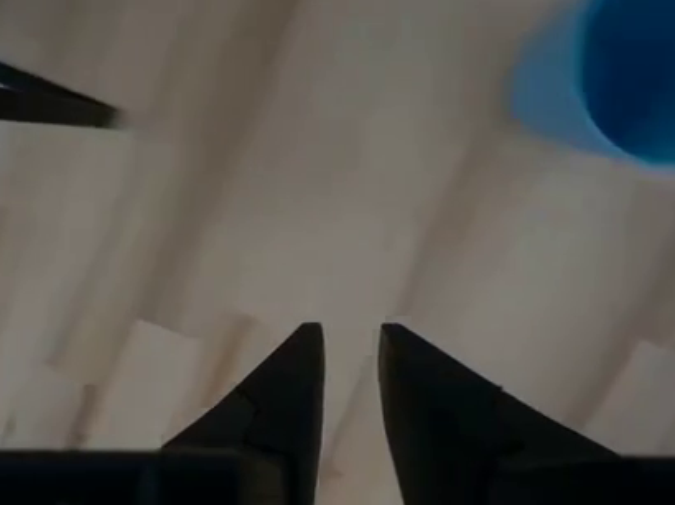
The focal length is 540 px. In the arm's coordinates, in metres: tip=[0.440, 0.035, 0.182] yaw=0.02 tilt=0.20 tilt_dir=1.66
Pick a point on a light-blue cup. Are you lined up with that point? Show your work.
Light-blue cup: at (659, 69)
Where the gripper would land: (335, 248)
Offset right in the picture ~ 0.150 m
Offset up in the picture ~ 0.088 m
Picture right, in the arm's axes = (cos(yaw), sin(yaw)) = (cos(0.02), sin(0.02)) = (1.000, 0.020)
Picture up, in the arm's axes = (-sin(yaw), cos(yaw)) = (-0.020, 1.000)
Move = offset right * picture right + offset up * picture up = 0.150 * (1.000, 0.020) + 0.088 * (-0.020, 1.000) = (0.148, 0.091) m
New position = tip + move = (0.440, 0.035) + (0.148, 0.091) = (0.588, 0.126) m
Distance to move = sqrt(0.148**2 + 0.091**2) = 0.174 m
Lined up (within 0.02 m)? 0.174 >= 0.02, so no
